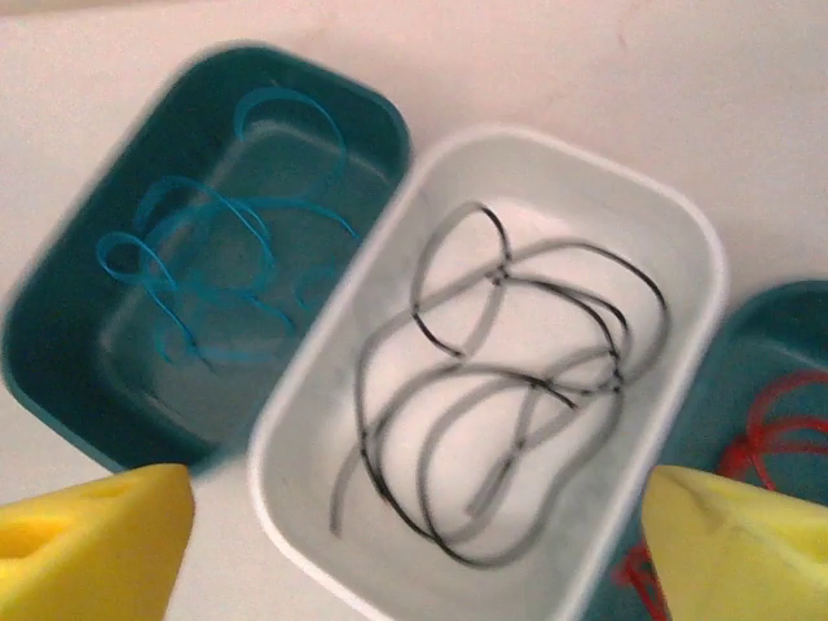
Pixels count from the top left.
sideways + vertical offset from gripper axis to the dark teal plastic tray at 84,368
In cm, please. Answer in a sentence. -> Aligning the claw with the dark teal plastic tray at 84,368 in gripper coordinates takes 20.9 cm left and 10.3 cm down.
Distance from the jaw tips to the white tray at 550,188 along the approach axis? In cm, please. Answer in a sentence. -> Only counting the approach direction, the white tray at 550,188 is forward of the fingertip plane by 22.7 cm.
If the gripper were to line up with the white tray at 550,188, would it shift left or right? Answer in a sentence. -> Aligning the TCP with the white tray at 550,188 requires a shift to the right.
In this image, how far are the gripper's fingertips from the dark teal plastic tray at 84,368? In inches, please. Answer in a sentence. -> The distance separating the dark teal plastic tray at 84,368 from the fingertips is 12.0 in.
